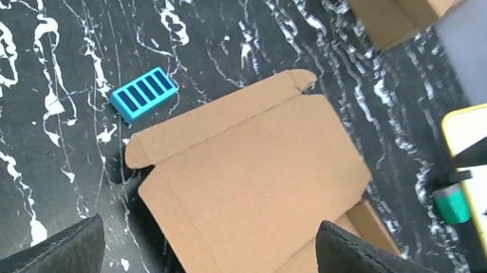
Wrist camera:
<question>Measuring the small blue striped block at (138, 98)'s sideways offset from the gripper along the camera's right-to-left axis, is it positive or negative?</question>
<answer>positive</answer>
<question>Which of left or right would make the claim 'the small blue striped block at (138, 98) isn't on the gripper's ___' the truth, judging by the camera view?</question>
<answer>right</answer>
